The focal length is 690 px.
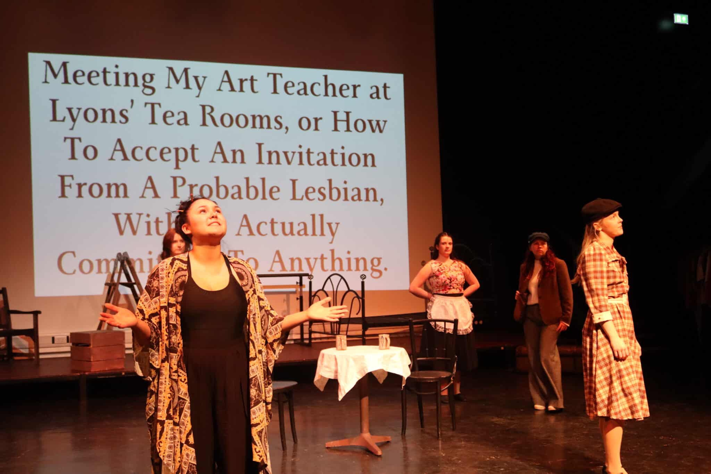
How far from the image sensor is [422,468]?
3812 millimetres

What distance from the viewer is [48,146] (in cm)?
718

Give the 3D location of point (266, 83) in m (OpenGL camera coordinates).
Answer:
(-1.03, 1.77, -7.97)

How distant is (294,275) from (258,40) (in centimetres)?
283

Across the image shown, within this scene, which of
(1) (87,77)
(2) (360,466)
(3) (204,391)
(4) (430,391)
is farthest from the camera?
(1) (87,77)

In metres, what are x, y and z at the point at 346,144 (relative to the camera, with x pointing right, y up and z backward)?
(-0.11, 1.08, -8.07)

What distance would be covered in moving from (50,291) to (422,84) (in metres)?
4.95

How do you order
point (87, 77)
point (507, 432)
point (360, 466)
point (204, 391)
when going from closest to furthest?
point (204, 391) < point (360, 466) < point (507, 432) < point (87, 77)

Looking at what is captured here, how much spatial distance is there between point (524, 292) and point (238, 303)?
3.52 metres

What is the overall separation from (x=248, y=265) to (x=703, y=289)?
624 centimetres

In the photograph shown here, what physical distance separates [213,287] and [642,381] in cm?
211

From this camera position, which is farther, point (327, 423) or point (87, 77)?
point (87, 77)

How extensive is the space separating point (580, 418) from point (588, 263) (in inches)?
83.8

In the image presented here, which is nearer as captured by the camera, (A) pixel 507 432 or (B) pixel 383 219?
(A) pixel 507 432

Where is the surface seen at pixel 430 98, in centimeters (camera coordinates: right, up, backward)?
(95, 175, -869)

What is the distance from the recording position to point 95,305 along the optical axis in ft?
24.3

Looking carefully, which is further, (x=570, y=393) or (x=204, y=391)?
(x=570, y=393)

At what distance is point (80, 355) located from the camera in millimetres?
6012

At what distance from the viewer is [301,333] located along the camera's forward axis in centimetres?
775

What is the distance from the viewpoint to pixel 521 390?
6.28 meters

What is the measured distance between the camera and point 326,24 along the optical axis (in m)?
8.34

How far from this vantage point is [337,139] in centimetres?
805

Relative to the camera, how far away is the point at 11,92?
7215 millimetres
